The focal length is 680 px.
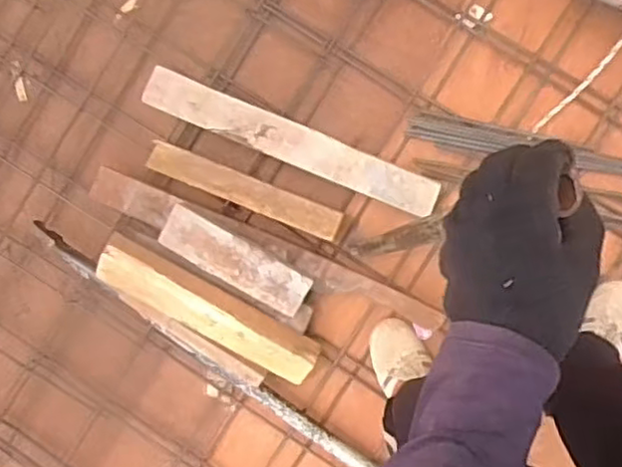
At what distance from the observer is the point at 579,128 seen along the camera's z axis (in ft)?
3.842

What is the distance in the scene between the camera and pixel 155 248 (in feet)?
3.757

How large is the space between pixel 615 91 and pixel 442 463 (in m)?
0.984

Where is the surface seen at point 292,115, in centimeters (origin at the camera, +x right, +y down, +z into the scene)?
(-3.4, -21.6, 124.0)

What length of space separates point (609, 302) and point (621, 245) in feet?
0.346

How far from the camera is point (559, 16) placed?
1.176 m

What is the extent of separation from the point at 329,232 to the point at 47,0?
720mm

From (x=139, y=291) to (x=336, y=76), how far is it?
20.33 inches

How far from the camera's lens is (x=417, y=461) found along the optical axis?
1.249ft

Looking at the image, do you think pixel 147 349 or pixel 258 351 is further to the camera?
pixel 147 349

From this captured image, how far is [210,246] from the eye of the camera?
1.123 m

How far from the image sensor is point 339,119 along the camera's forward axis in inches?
48.35

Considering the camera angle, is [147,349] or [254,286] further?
[147,349]

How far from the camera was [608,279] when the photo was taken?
116.1cm

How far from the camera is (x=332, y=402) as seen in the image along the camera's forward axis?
122.9cm

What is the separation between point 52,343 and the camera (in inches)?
51.54

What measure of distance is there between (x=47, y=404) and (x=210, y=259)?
47.8cm

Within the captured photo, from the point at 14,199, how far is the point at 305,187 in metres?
0.570

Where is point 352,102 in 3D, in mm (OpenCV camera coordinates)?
(74, -236, 1224)

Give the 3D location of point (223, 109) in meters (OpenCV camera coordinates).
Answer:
(-0.150, -0.215, 1.174)
